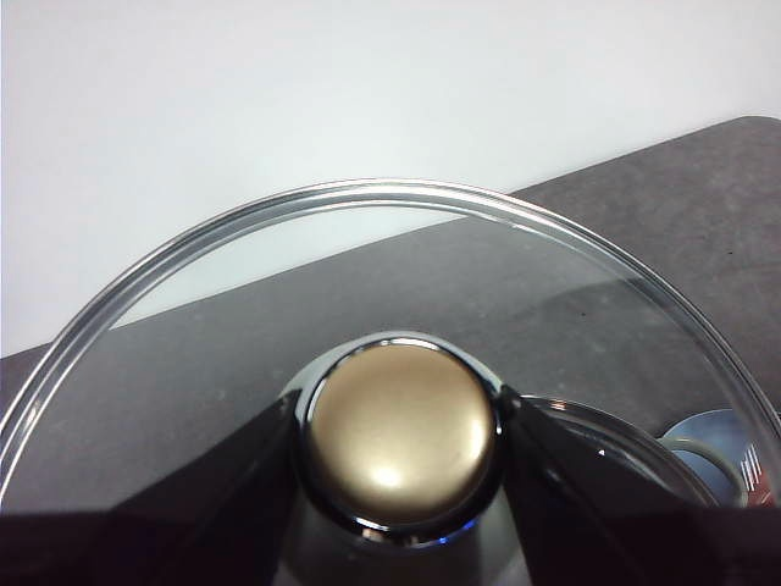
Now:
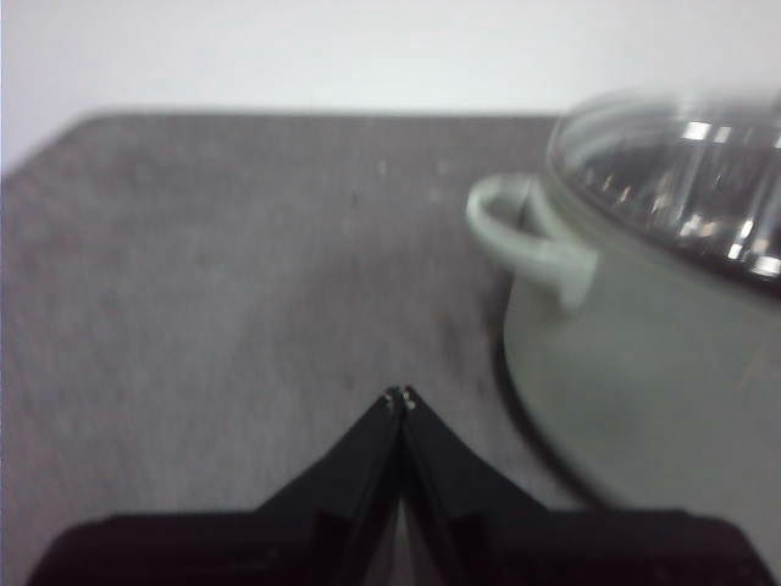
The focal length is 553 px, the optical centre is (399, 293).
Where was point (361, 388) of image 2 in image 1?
out of view
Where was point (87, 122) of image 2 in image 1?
out of view
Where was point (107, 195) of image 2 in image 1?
out of view
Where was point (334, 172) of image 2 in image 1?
[183, 426]
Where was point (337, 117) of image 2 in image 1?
[168, 328]
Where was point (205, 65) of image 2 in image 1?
[19, 324]
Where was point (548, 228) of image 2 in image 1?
out of view
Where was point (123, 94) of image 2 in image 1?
out of view
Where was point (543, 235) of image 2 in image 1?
out of view
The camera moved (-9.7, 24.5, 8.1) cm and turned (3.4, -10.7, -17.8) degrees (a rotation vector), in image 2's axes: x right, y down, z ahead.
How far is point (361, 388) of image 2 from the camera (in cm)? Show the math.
Match in image 1: out of view, so can't triangulate
Estimated depth ≈ 31.1 cm
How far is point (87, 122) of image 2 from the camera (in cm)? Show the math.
Match in image 1: out of view, so can't triangulate
Estimated depth ≈ 67.8 cm
